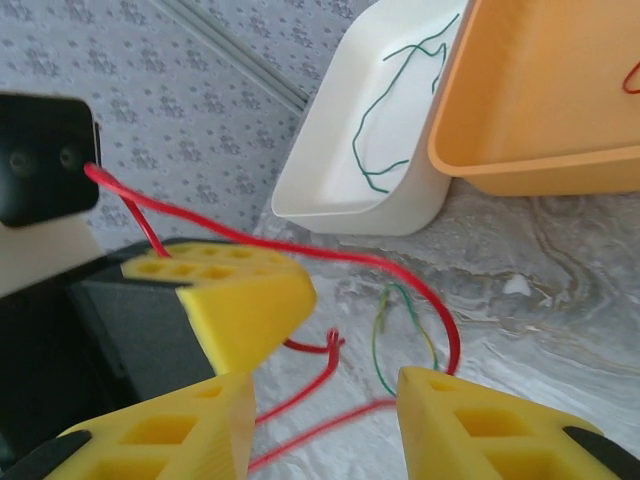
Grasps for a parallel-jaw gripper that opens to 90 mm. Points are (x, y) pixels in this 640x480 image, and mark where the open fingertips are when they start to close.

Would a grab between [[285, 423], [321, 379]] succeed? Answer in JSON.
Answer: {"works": false, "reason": "finger_hits_object"}

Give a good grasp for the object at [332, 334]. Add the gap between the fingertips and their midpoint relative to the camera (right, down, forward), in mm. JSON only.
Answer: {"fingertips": [[310, 382], [322, 403]], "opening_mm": 33, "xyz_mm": [-6, 167, 430]}

